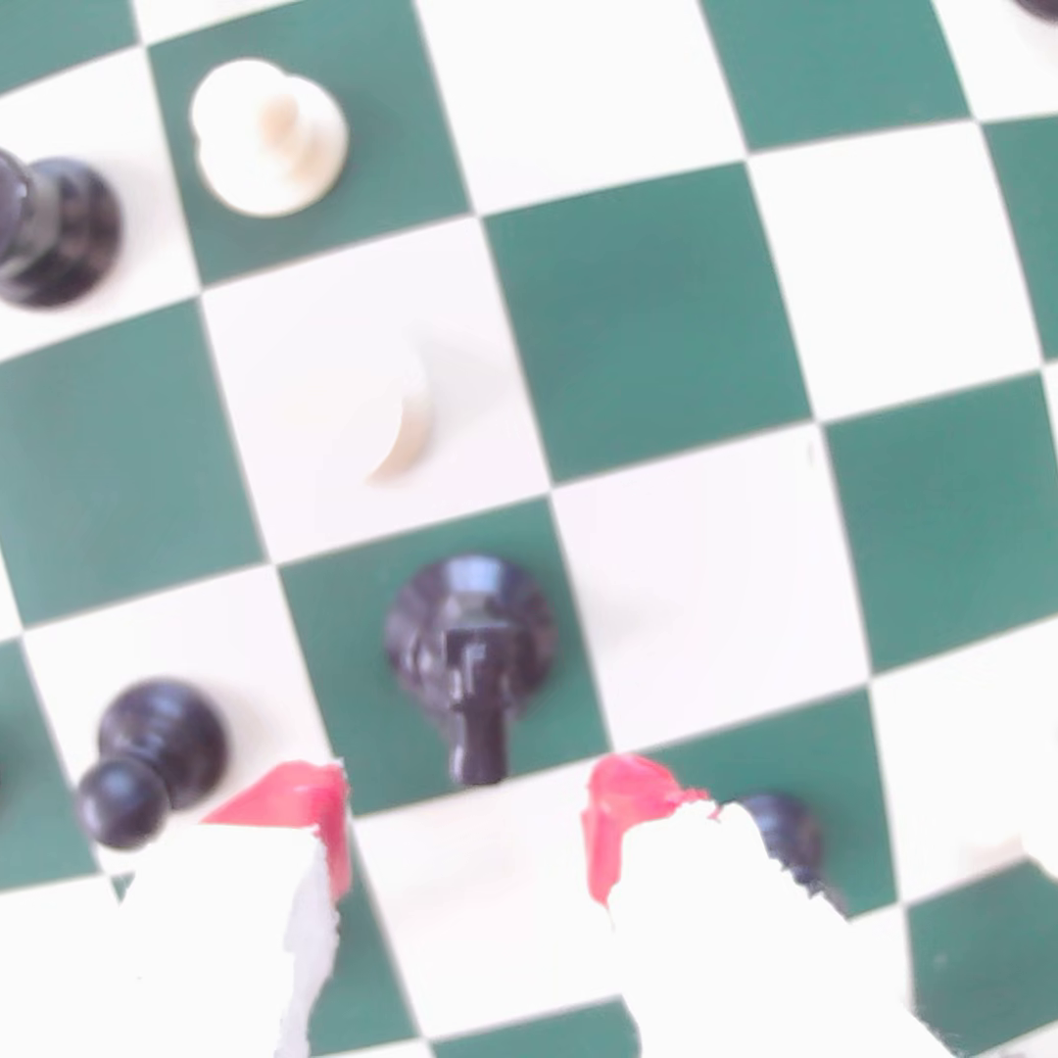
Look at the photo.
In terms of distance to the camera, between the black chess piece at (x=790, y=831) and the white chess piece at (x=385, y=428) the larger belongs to the black chess piece.
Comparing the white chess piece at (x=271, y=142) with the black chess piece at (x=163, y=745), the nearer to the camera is the white chess piece.
